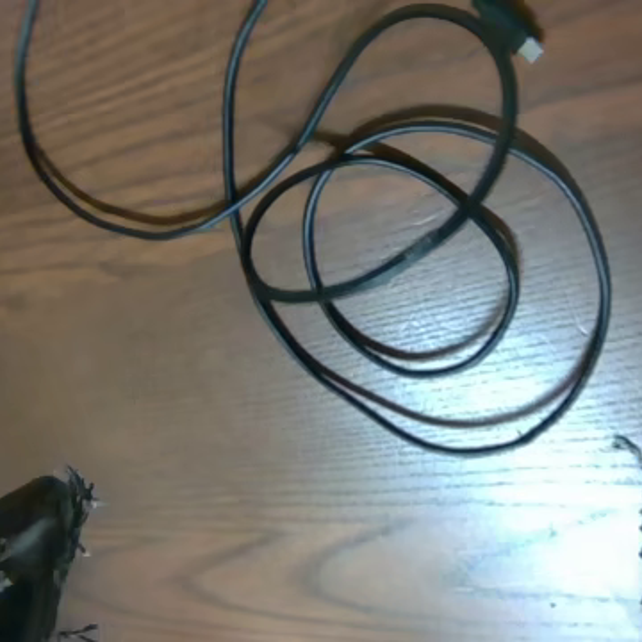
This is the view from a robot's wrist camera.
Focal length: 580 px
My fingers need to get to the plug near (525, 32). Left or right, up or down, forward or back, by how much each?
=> 0.067 metres to the right, 0.079 metres up, 0.175 metres forward
